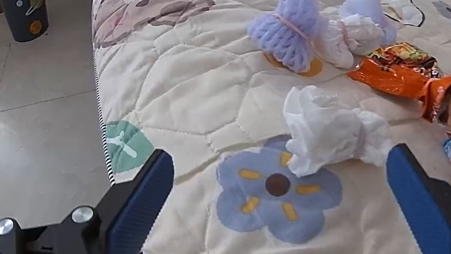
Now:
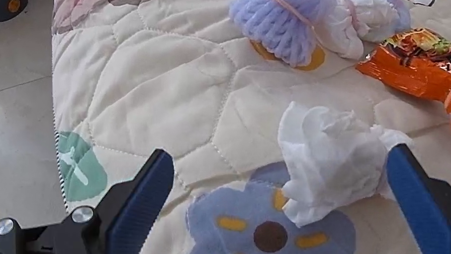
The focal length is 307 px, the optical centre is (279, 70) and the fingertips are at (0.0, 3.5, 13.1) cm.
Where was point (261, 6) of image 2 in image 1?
[271, 26]
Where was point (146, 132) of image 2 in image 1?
[186, 115]
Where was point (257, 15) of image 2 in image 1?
[268, 32]
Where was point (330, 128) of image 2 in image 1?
[316, 99]
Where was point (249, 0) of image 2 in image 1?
[262, 22]
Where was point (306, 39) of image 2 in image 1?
[306, 51]
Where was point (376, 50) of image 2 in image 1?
[363, 60]
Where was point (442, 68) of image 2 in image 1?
[416, 72]
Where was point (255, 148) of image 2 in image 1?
[267, 125]
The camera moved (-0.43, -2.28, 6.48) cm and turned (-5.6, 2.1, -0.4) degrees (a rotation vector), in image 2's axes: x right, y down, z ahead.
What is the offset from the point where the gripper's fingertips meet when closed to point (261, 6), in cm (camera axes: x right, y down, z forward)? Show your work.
Match in image 1: (271, 26)
Lens distortion: small
With the camera's turn undone = (271, 26) rotated by (5.6, -2.1, 0.4) degrees = (260, -5)
Shift in y = -5 − 6 = -11 px
Pixels from centre = -5 − 70 = -75 px
Depth = (focal length × move down − pixels from centre × move ahead) / shift = (307 × (-2.28) − (-75) × 6.48) / (-11) = (-699.96 − (-486)) / (-11) = -213.96 / (-11) = 19.5 cm
Right of the camera = (x − centre x) × depth / focal length = (261 − 279) × 19.5 / 307 = -1.1 cm
Down from the camera = (y − centre y) × depth / focal length = (6 − 70) × 19.5 / 307 = -4.1 cm
Offset = (right, down, depth) − fingertips = (-1.1, -4.1, 19.5) − (0.0, 3.5, 13.1) = (-1.1, -7.6, 6.4) cm
If I closed now, would that point be between the fingertips? no
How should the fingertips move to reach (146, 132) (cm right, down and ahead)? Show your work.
Match in image 1: (186, 115)
Lens distortion: large, but it has little effect on this depth
With the camera's turn undone = (186, 115) rotated by (5.6, -2.1, 0.4) degrees = (174, 84)
Shift in y = 84 − 132 = -48 px
Pixels from centre = 84 − 70 = 14 px
Depth = (focal length × move down − pixels from centre × move ahead) / shift = (307 × (-2.28) − 14 × 6.48) / (-48) = (-699.96 − 90.72) / (-48) = -790.68 / (-48) = 16.5 cm
Right of the camera ≈ -7.8 cm
Down from the camera ≈ 3.7 cm
Offset = (right, down, depth) − fingertips = (-7.8, 3.7, 16.5) − (0.0, 3.5, 13.1) = (-7.8, 0.2, 3.4) cm
If I closed now, would that point be between the fingertips? no
